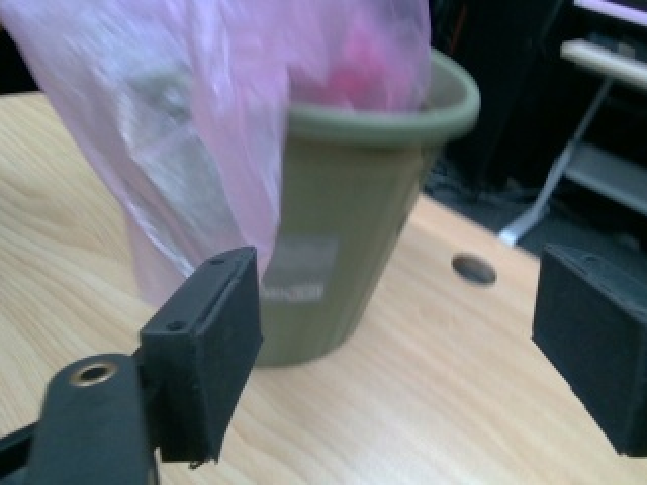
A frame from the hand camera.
> Is the bin near x=358, y=203 further away from the camera than the bag near x=217, y=104? Answer yes or no.
yes
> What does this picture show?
A green bin with a thin pink plastic bag in it stands on a light wooden table, with dark gripper jaws in the foreground.
> At what distance from the camera does the surface at x=609, y=239 appear? Use cm. Roughly is fine.
188 centimetres
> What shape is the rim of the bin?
Round
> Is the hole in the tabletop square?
No, the hole in the tabletop is round.
> Can you tell how far the surface at x=486, y=225 is from the camera? Use cm. Roughly is fine.
180 centimetres
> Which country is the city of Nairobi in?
Nairobi is in Kenya.
> Estimate how far the bin near x=358, y=203 lies from the bag near x=217, y=104 in the physical scene. Use cm. Roughly is fine.
10 centimetres
